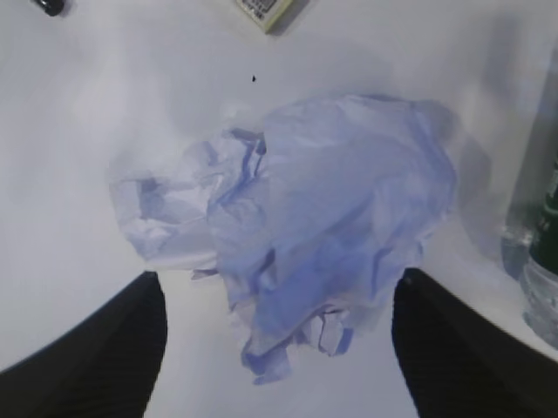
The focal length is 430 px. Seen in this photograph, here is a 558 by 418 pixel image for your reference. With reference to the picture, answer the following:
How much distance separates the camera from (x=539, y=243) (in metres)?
0.166

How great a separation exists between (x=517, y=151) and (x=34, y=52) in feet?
0.673

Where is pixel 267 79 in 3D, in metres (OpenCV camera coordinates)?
(-0.006, -0.047, 0.177)

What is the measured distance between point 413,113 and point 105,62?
0.417ft

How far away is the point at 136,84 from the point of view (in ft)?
0.597

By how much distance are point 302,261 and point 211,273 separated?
9.1 cm

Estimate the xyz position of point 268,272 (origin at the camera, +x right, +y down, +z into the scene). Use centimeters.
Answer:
(-0.3, 2.2, 11.7)

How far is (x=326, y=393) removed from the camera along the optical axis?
21.3 centimetres

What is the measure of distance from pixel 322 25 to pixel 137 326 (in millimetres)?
130

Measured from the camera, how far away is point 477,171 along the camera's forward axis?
178mm

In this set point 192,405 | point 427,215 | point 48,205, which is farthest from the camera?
point 192,405

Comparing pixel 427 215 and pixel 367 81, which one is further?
pixel 367 81

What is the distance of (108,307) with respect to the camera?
3.72 inches

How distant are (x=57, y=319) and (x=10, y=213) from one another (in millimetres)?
57

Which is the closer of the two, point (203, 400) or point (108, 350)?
point (108, 350)

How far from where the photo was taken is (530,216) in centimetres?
18.1

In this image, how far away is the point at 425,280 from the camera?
0.351ft

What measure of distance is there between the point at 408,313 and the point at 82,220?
15.6cm

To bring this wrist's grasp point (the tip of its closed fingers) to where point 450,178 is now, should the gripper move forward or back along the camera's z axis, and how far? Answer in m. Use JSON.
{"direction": "forward", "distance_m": 0.021}

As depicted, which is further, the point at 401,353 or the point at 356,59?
the point at 356,59

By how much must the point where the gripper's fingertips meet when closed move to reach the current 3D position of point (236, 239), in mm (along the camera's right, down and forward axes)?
(-12, -12, 5)

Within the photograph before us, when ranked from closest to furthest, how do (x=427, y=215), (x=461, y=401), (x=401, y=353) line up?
(x=461, y=401)
(x=401, y=353)
(x=427, y=215)

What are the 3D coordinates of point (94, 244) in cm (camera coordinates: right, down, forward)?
(-8.8, 2.4, 20.3)

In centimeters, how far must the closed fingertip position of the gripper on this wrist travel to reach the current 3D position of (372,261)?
3.2

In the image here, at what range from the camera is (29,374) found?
71 millimetres

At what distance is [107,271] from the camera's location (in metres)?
0.206

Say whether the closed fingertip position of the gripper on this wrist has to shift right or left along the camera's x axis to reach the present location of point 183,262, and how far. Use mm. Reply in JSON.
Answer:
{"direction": "left", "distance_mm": 37}
